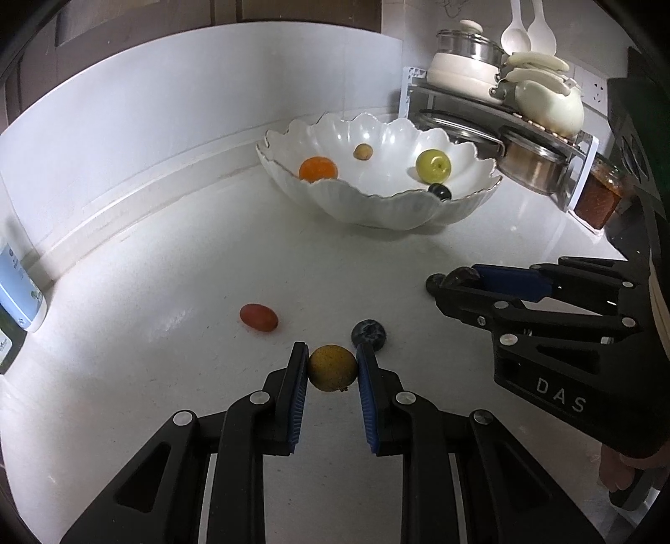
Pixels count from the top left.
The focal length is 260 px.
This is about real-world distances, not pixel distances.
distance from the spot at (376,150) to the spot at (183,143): 288mm
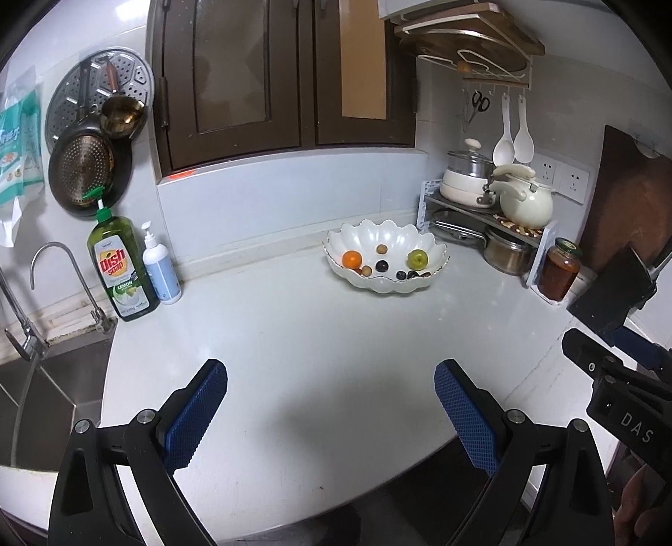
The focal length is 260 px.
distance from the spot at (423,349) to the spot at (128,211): 663mm
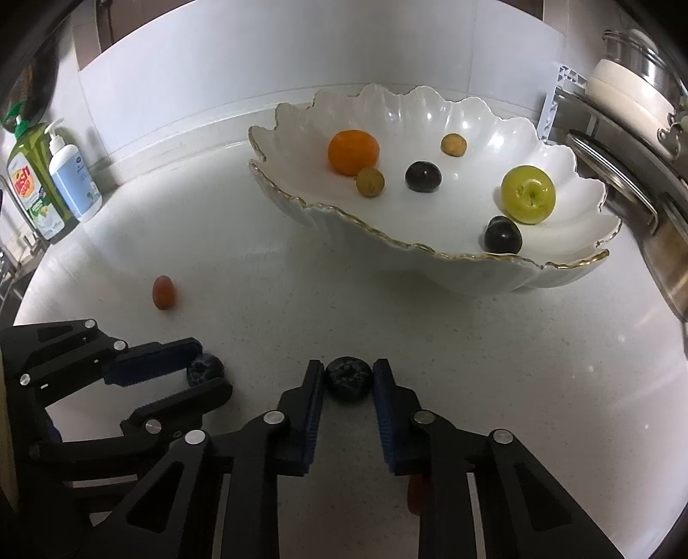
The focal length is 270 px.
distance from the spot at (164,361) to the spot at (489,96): 493mm
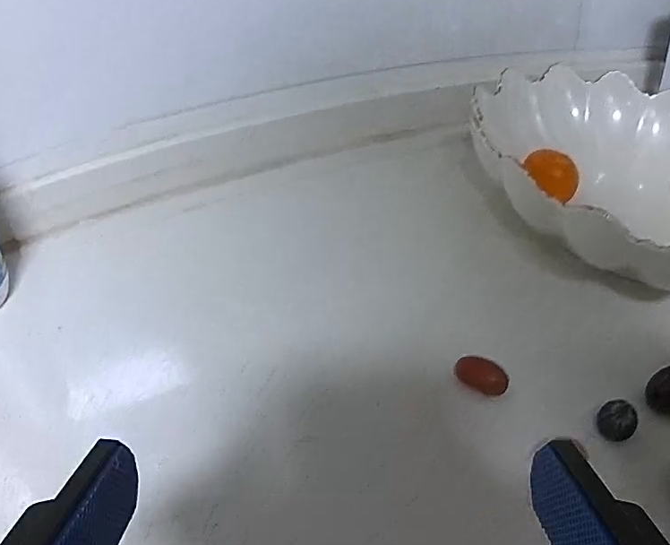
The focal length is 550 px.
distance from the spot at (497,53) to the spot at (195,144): 307mm
